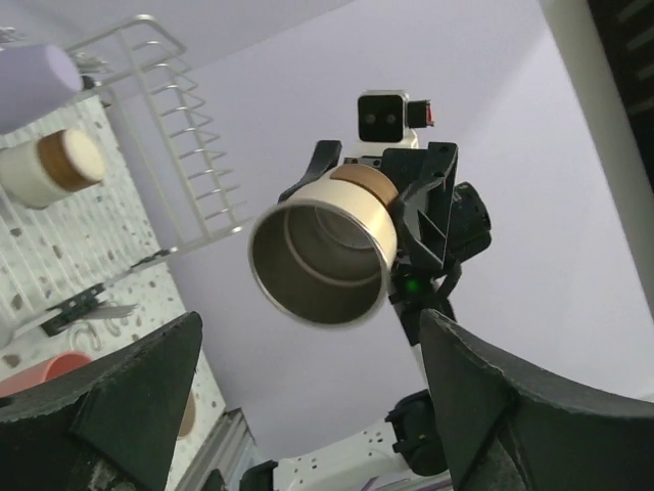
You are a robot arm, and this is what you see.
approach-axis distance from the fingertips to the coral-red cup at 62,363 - 3.3 in.
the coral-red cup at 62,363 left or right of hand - Left.
